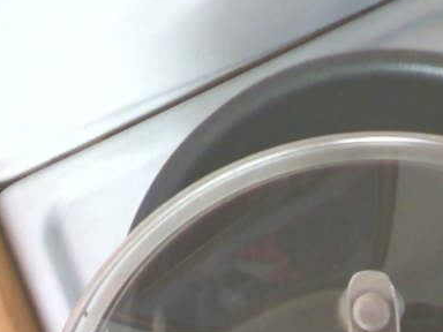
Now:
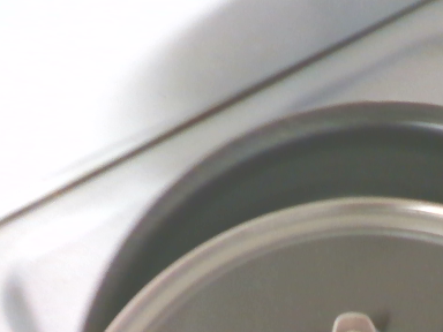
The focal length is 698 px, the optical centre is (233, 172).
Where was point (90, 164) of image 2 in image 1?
[127, 114]
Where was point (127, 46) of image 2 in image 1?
[171, 0]
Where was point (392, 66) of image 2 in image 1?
[403, 36]
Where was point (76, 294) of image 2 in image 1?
[110, 231]
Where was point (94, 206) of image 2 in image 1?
[128, 153]
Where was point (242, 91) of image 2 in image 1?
[266, 54]
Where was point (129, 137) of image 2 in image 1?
[164, 90]
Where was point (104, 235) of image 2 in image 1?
[137, 179]
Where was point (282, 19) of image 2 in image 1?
out of view
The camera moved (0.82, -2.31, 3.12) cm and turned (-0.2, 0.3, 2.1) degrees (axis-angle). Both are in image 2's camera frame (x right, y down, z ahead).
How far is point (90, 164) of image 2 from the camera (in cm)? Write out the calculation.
In image 1: (127, 114)
Lens distortion: small
With the camera's turn undone = (127, 114) rotated by (0.2, -0.3, -2.1) degrees = (121, 115)
Parallax in y = 115 - 164 = -49 px
Pixels from centre = 115 - 172 = -57 px
Depth = (focal length * move down - pixels from centre * move ahead) / parallax = (698 * (-2.31) - (-57) * 3.12) / (-49) = (-1612.38 - (-177.84)) / (-49) = -1434.54 / (-49) = 29.3 cm
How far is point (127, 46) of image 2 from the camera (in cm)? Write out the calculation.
In image 1: (171, 0)
Lens distortion: small
With the camera's turn undone = (171, 0) rotated by (0.2, -0.3, -2.1) degrees = (161, 0)
Parallax in y = 0 - 46 = -46 px
Pixels from centre = 0 - 172 = -172 px
Depth = (focal length * move down - pixels from centre * move ahead) / parallax = (698 * (-2.31) - (-172) * 3.12) / (-46) = (-1612.38 - (-536.64)) / (-46) = -1075.74 / (-46) = 23.4 cm
